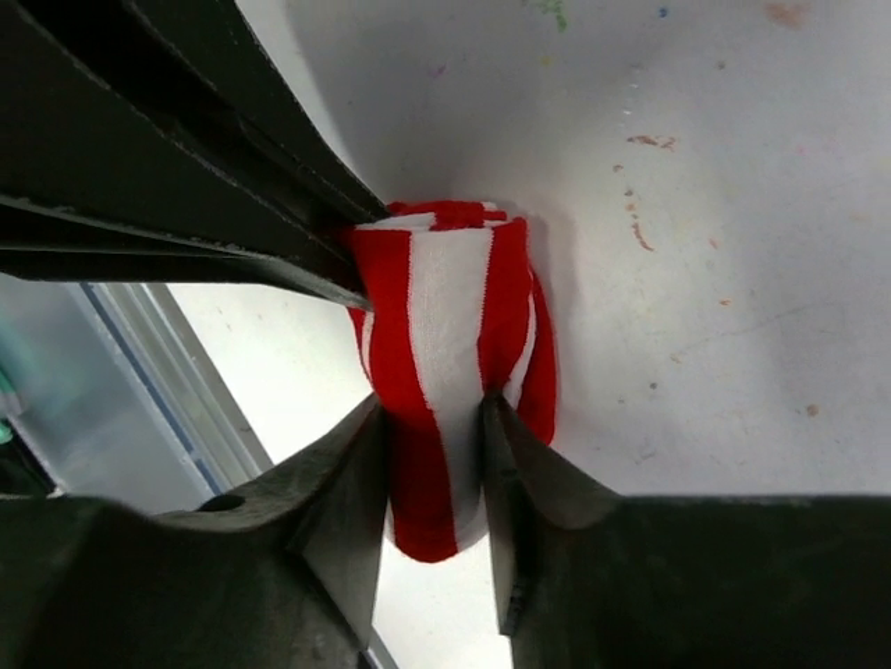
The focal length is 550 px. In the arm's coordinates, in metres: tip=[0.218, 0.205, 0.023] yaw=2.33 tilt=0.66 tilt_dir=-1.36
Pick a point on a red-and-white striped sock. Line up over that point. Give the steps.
Red-and-white striped sock: pixel (444, 314)
Going straight down, the gripper lands at: (469, 370)
Offset right in the image: about 0.012 m, after correcting for the viewing angle (in raw pixels, the point is left of the landing spot)
Offset up in the image: about 0.036 m
Image right, in the arm's axes = (cos(yaw), sin(yaw)) = (cos(2.33), sin(2.33)) = (-0.688, 0.725)
Image up, in the arm's axes = (-sin(yaw), cos(yaw)) = (-0.725, -0.688)
Move = offset right * image right + offset up * image up = 0.012 * (-0.688, 0.725) + 0.036 * (-0.725, -0.688) = (-0.034, -0.016) m
New position = tip + move = (0.218, 0.205) + (-0.034, -0.016) = (0.184, 0.189) m
Length of the move = sqrt((-0.034)^2 + (-0.016)^2) = 0.038 m
Lined up already (within 0.02 m)? 0.038 >= 0.02, so no
